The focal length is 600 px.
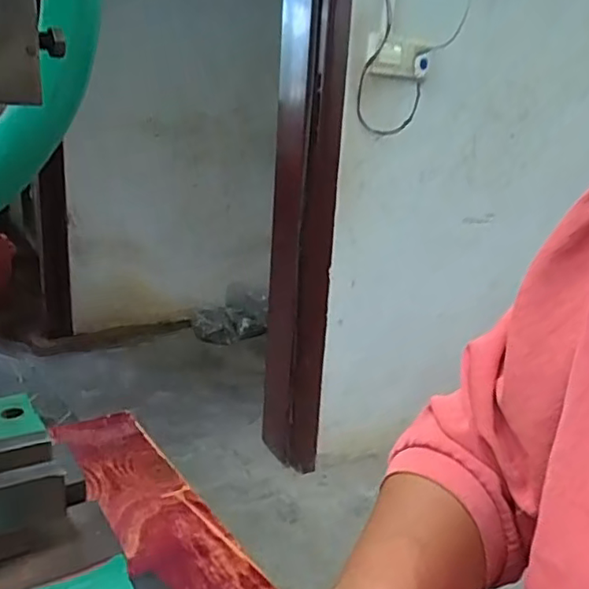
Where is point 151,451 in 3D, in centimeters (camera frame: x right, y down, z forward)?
(-11.7, 12.8, 49.2)

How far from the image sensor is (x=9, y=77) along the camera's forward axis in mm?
245

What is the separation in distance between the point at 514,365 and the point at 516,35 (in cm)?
153.1

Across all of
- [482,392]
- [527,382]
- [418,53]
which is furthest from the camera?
[418,53]

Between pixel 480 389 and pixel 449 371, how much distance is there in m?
1.650

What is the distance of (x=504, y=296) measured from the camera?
1.966 m

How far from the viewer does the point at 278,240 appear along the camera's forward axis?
1.807 metres

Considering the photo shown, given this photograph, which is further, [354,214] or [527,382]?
[354,214]

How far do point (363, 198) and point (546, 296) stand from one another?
4.205ft

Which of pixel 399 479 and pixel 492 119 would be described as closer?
pixel 399 479

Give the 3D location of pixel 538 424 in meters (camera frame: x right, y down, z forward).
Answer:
(0.116, 0.061, 0.285)

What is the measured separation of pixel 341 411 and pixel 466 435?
1481mm

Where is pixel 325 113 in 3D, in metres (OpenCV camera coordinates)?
(0.074, -0.429, 1.430)

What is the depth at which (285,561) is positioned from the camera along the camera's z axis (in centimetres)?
144.6

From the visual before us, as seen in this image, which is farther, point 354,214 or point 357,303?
point 357,303

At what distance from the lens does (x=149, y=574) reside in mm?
359

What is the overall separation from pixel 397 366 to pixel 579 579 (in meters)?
1.641

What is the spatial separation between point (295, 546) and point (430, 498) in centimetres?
128.9

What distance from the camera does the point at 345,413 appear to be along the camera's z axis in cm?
179.5

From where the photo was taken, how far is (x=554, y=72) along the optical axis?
1698 millimetres

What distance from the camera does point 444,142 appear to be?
161.0cm

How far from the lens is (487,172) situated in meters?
1.753

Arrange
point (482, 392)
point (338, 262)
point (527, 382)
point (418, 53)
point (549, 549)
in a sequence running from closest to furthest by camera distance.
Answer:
point (549, 549), point (527, 382), point (482, 392), point (418, 53), point (338, 262)
